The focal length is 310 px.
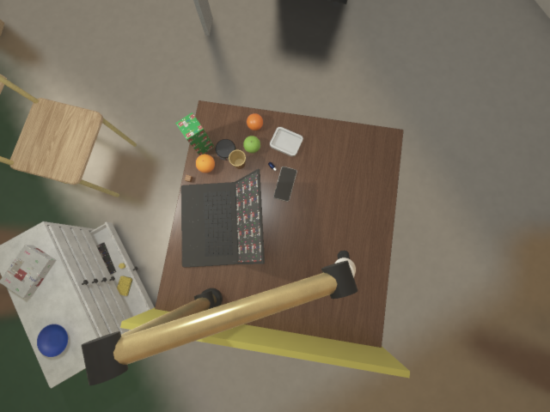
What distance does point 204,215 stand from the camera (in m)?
1.288

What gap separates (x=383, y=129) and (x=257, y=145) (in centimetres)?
54.8

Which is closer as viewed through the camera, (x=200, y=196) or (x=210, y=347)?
(x=200, y=196)

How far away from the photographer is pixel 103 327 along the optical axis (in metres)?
1.652

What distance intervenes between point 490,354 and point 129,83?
10.106 ft

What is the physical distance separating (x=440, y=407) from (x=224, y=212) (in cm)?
185.6

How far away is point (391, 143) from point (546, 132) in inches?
66.20

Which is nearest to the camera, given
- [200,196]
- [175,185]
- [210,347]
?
[200,196]

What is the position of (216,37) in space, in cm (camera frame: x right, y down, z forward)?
(-44.4, -127.4, 236.6)

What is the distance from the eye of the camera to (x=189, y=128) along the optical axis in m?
1.153

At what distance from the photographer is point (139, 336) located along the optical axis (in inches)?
23.67

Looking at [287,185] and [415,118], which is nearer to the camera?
[287,185]

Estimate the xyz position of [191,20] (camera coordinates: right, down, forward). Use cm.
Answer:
(-63.9, -141.9, 239.2)

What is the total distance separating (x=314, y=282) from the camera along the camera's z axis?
0.705 m

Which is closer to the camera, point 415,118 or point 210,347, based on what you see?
point 210,347

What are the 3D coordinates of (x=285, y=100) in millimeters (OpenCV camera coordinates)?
(78, -764, 2278)

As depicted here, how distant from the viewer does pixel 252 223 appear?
1.157m

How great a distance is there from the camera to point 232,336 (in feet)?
3.418

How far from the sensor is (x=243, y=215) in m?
1.223

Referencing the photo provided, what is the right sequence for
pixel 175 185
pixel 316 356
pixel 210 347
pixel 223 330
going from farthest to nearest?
pixel 175 185, pixel 210 347, pixel 316 356, pixel 223 330

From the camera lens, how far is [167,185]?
2.192m

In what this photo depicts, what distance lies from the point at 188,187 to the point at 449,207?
1762 millimetres

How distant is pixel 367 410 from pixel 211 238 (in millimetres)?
1566
